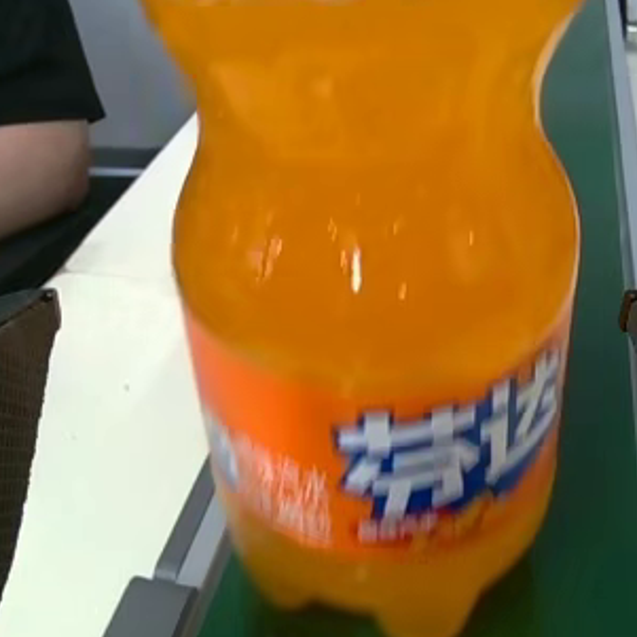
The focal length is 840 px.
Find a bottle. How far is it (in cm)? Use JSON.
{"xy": [375, 449], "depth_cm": 11.8}
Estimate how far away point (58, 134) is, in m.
0.592
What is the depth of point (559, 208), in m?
0.123
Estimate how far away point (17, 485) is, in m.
0.087
